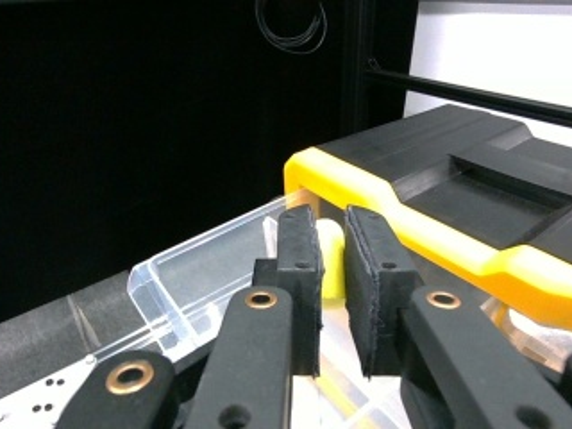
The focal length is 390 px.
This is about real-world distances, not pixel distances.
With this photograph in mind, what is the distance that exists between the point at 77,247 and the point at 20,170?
12.53 inches

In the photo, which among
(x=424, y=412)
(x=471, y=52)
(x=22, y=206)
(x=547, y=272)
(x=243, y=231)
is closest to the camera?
(x=424, y=412)

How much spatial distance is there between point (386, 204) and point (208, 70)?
1214mm

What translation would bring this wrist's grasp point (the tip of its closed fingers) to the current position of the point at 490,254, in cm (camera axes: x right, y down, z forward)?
(6.8, 0.9, 3.6)

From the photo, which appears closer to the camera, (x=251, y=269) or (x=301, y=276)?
(x=301, y=276)

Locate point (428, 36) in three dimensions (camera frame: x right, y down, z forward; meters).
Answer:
(0.536, -0.671, 1.445)

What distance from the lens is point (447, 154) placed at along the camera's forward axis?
0.213 meters

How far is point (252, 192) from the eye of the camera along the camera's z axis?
5.255 feet

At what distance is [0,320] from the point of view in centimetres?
129.3

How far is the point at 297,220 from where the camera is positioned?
0.371 feet

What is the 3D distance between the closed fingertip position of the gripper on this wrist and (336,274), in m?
0.013

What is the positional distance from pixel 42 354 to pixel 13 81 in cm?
83.1

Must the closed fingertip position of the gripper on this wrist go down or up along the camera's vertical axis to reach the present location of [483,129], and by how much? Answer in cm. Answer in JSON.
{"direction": "up", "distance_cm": 6.0}

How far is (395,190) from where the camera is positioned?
18.7 centimetres

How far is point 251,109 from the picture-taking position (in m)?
1.417

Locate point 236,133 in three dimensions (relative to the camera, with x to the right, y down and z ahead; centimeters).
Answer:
(-17.9, -29.9, 143.1)

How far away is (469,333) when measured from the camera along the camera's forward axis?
60 mm

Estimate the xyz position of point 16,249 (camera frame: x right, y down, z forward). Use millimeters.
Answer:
(-830, 108, 1210)

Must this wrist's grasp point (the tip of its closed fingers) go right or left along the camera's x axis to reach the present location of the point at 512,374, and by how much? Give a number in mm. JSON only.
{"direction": "right", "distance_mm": 19}

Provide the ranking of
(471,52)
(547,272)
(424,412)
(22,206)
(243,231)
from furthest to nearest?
(471,52) → (22,206) → (243,231) → (547,272) → (424,412)

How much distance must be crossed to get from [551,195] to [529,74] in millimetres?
1296

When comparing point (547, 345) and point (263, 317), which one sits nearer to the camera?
point (263, 317)

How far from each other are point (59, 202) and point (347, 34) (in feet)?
3.657

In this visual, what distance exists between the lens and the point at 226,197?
1.549 meters

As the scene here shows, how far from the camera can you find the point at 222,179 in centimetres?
149.9

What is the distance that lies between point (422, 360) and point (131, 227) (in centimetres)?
144.6

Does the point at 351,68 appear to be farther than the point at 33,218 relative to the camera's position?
Yes
